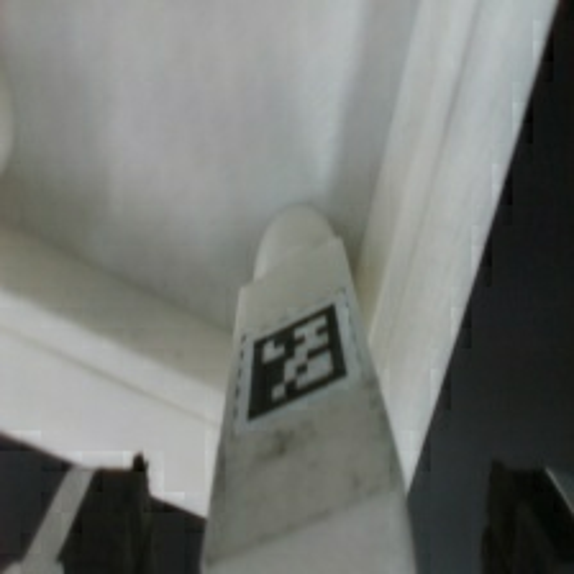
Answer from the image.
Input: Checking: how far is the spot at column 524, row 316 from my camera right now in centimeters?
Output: 16.0 centimetres.
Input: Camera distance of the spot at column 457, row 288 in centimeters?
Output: 12.6 centimetres.
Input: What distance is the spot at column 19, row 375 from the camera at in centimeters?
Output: 12.6 centimetres.
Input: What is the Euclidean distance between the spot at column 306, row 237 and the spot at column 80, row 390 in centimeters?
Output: 7.7 centimetres.
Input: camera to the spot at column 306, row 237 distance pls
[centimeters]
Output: 13.4 centimetres.
